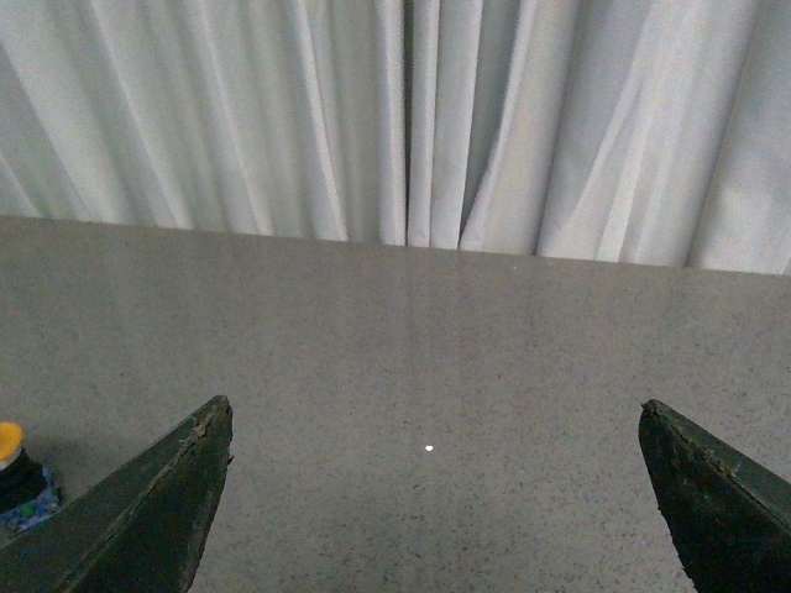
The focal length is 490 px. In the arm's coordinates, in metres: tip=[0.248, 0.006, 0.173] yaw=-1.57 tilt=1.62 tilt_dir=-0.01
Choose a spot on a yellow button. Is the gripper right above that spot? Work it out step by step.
Yellow button: at (10, 445)
Going straight down, the gripper lands: below the image
Offset right in the image ≈ -0.260 m
Offset up in the image ≈ 0.157 m
Image right, in the arm's axes = (cos(yaw), sin(yaw)) = (cos(-1.57), sin(-1.57)) = (0.001, -1.000)
Image up, in the arm's axes = (-sin(yaw), cos(yaw)) = (1.000, 0.001)
Move = offset right * image right + offset up * image up = -0.260 * (0.001, -1.000) + 0.157 * (1.000, 0.001) = (0.157, 0.260) m
New position = tip + move = (0.248, 0.006) + (0.157, 0.260) = (0.405, 0.266) m
Length of the move = sqrt(0.157^2 + 0.260^2) = 0.304 m
Lined up (within 0.02 m)? 0.304 >= 0.02, so no
